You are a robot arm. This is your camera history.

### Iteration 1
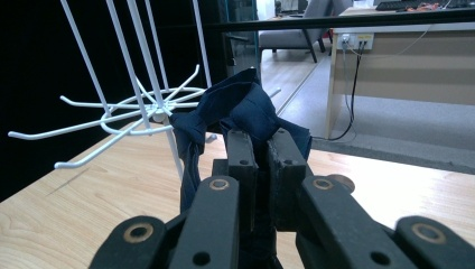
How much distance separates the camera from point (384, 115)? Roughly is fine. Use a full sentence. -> Relative to the camera, point (384, 115) sits at a depth of 173 centimetres.
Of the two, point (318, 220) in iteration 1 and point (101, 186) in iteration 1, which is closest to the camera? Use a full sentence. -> Between point (318, 220) in iteration 1 and point (101, 186) in iteration 1, the one that comes first in depth is point (318, 220) in iteration 1.

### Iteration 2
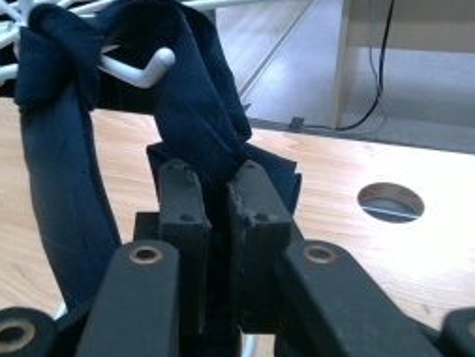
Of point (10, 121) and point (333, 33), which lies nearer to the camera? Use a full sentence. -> Of point (333, 33) and point (10, 121), the one nearer the lens is point (10, 121).
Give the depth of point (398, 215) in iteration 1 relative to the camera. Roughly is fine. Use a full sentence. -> Measured from the camera, point (398, 215) in iteration 1 is 32 centimetres away.
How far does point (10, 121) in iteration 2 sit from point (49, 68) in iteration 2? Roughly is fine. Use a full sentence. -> The estimated distance from point (10, 121) in iteration 2 to point (49, 68) in iteration 2 is 50 centimetres.
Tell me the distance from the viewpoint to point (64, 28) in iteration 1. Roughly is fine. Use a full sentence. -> The depth at point (64, 28) in iteration 1 is 101 centimetres.
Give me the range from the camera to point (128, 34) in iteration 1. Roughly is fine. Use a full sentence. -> The estimated depth of point (128, 34) in iteration 1 from the camera is 125 centimetres.
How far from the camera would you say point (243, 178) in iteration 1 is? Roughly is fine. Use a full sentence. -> The picture puts point (243, 178) in iteration 1 at a depth of 8 centimetres.
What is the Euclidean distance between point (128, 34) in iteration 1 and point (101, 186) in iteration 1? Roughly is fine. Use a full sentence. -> Measured point to point, point (128, 34) in iteration 1 and point (101, 186) in iteration 1 are 105 centimetres apart.
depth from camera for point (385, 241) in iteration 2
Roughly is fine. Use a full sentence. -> The estimated depth of point (385, 241) in iteration 2 from the camera is 32 centimetres.
